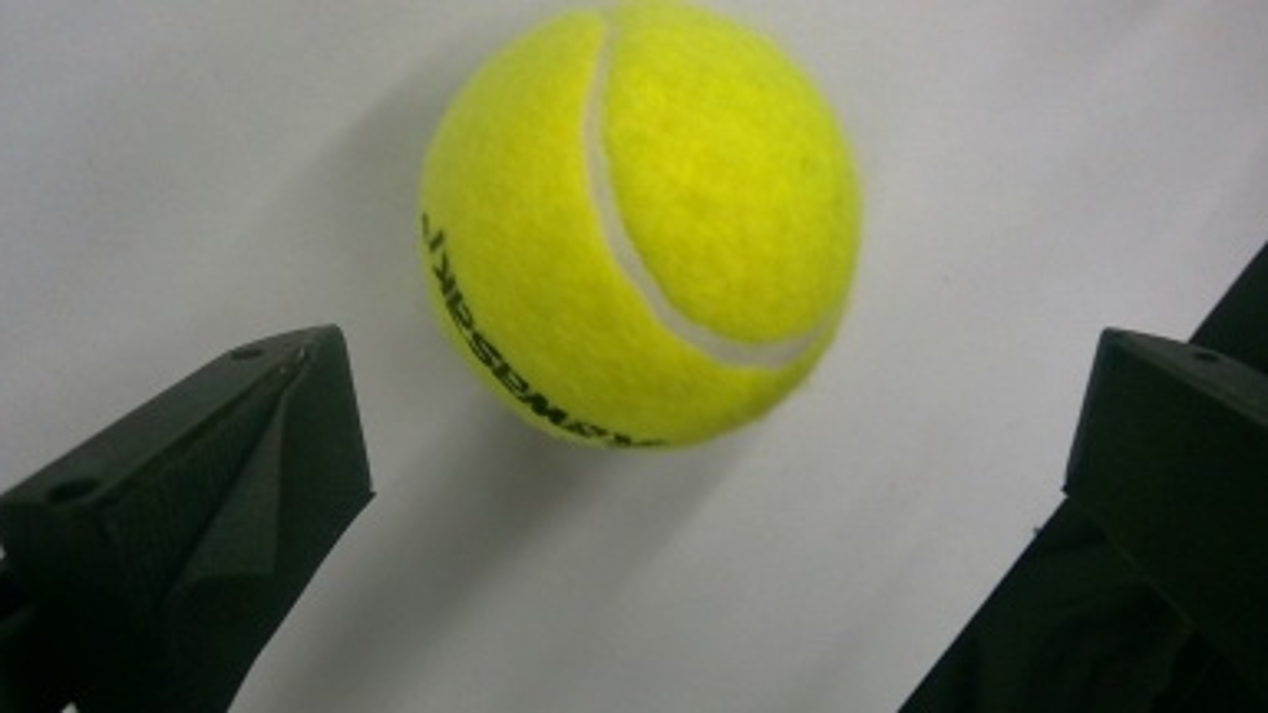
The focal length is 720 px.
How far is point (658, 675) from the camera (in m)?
0.160
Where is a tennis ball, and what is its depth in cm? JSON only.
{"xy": [642, 209], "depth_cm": 8.4}
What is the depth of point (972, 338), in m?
0.179
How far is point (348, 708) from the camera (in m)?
0.138
